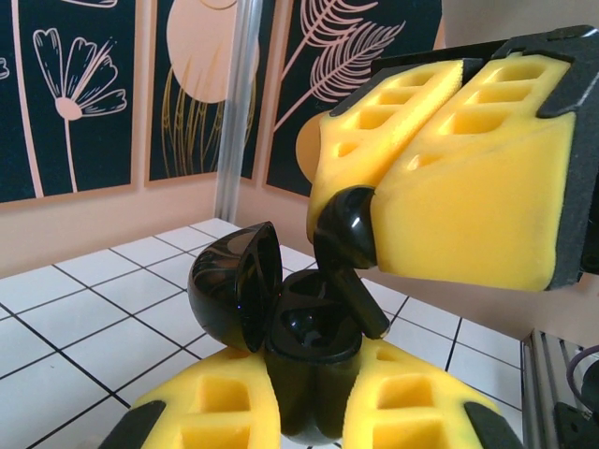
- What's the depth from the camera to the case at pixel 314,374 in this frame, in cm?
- approximately 6.9 cm
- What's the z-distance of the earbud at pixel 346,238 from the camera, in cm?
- approximately 6.5 cm
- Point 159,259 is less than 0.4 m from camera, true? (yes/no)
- no
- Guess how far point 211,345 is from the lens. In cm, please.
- approximately 48.8 cm
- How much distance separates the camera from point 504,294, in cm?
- approximately 69.8 cm
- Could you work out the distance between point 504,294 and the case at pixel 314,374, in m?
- approximately 0.746 m
